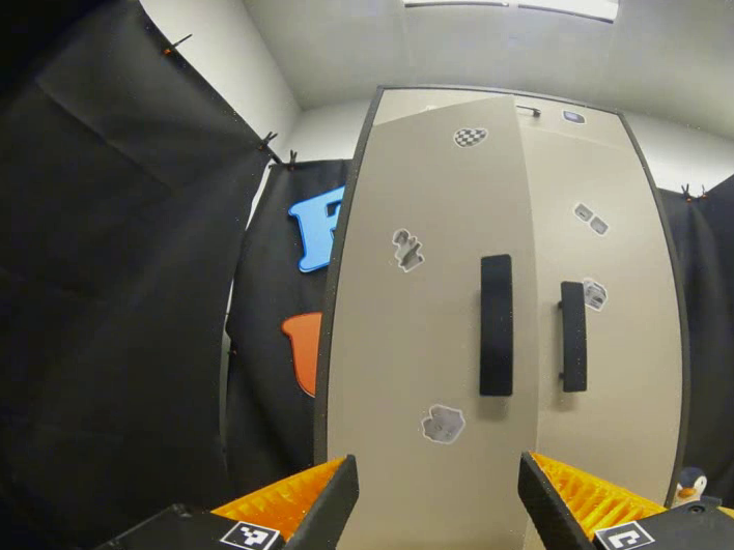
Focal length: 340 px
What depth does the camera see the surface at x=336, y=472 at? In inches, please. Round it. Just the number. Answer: 5
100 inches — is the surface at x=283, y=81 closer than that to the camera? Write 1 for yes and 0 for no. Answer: 1
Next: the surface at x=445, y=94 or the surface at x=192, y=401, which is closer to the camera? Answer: surface at x=445, y=94
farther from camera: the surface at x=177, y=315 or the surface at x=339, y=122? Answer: surface at x=339, y=122
